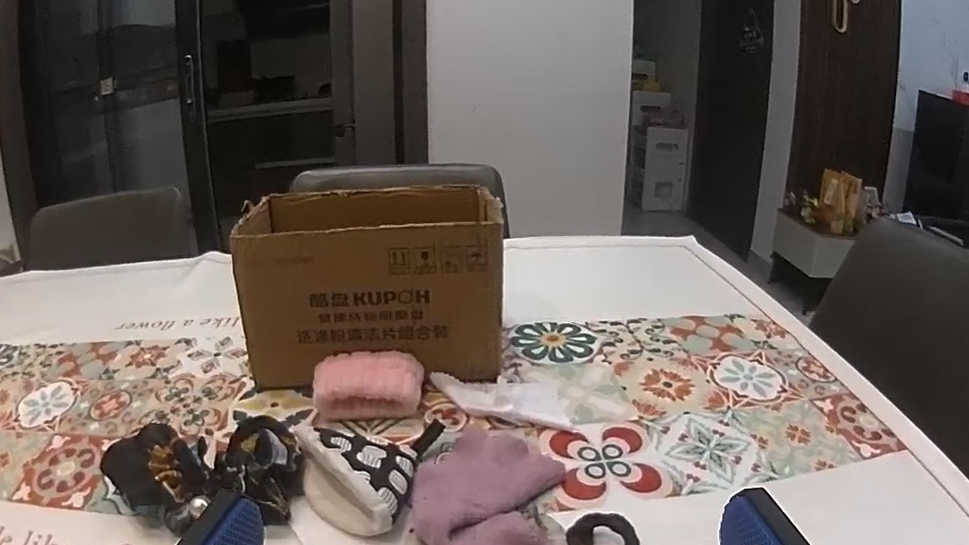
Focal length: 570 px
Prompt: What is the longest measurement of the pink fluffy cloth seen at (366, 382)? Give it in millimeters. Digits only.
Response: 93

